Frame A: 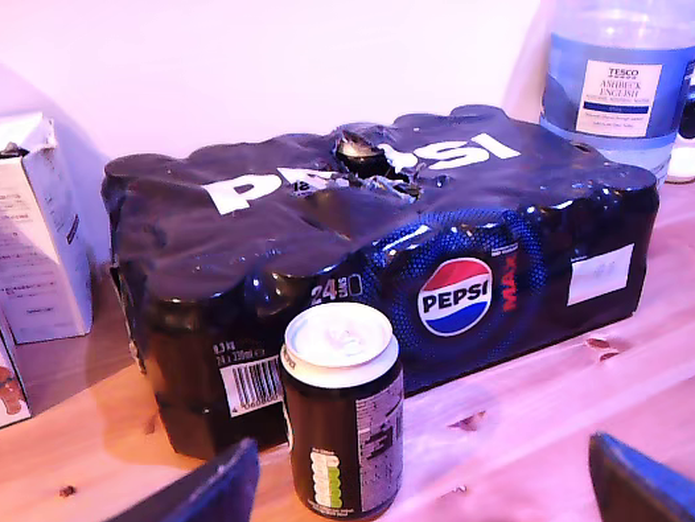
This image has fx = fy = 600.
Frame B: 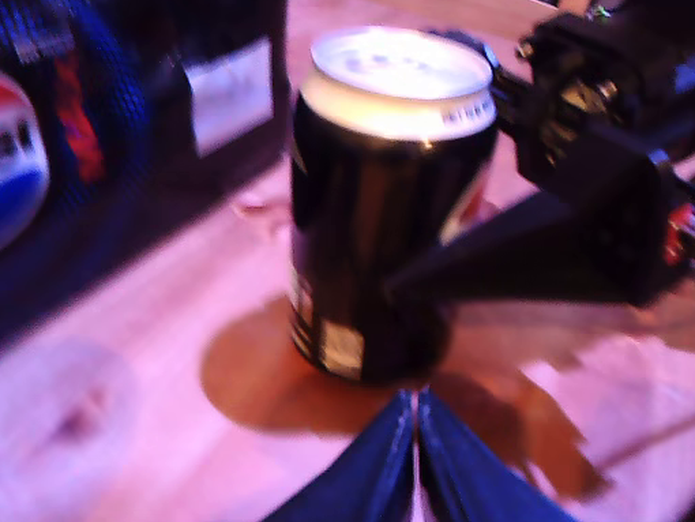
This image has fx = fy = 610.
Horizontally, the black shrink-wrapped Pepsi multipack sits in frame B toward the left.
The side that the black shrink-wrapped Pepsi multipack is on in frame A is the right.
